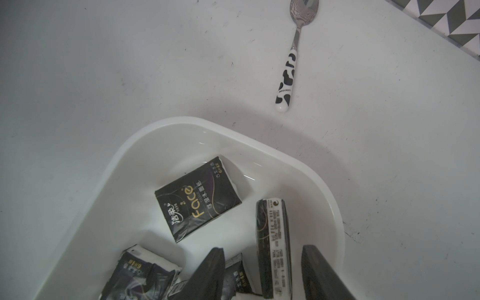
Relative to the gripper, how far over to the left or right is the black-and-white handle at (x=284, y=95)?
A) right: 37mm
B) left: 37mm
A) right: 37mm
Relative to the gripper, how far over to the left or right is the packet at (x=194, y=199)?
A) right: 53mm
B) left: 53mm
B) left: 53mm
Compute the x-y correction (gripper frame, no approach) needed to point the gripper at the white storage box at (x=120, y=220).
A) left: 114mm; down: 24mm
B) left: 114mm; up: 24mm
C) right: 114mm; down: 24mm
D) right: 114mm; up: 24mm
A) left: 114mm; down: 24mm
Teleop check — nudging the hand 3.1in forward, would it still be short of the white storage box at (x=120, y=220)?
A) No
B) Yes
A) No
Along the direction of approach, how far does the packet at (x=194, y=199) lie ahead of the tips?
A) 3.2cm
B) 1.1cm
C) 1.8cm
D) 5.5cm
D) 5.5cm
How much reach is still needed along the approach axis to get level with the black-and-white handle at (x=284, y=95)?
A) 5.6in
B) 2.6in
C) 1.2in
A) 5.6in
